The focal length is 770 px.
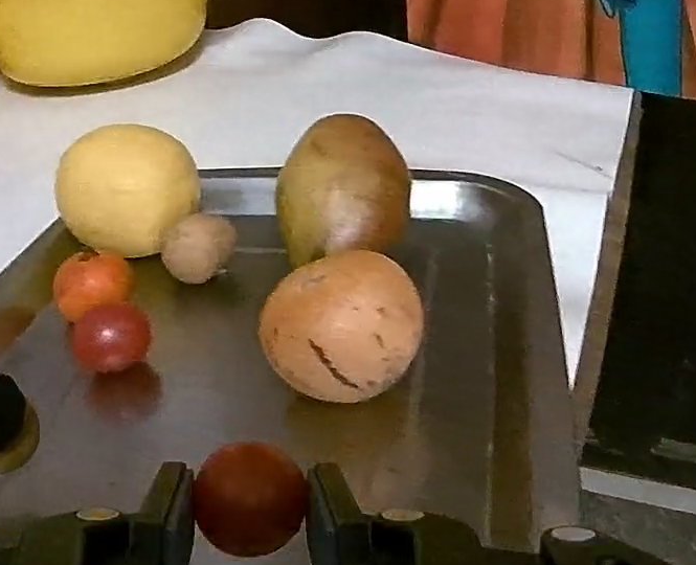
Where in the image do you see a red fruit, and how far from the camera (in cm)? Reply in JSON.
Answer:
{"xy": [249, 498], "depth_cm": 13.0}

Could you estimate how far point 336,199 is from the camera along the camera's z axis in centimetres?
27.2

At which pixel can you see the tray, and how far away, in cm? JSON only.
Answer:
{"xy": [493, 308], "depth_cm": 26.8}

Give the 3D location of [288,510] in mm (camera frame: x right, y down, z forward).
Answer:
(-10, 39, 131)

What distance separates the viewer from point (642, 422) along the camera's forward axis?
0.998 metres

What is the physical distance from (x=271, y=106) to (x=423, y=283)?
0.239 meters

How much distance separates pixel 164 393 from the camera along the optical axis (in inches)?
9.37

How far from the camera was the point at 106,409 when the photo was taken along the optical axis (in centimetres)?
23.2

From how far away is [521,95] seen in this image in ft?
1.622

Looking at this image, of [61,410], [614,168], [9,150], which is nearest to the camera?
[61,410]

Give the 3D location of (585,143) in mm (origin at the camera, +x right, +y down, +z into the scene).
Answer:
(134, -77, 422)

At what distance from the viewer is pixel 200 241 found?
28.5cm

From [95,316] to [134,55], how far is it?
1.073ft

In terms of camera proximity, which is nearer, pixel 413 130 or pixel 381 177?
pixel 381 177

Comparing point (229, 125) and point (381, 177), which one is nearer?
point (381, 177)

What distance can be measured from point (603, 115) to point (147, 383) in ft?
1.121

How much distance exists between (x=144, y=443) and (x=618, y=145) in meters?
0.317

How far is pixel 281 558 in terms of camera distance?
0.179 m

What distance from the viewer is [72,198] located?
0.296 metres
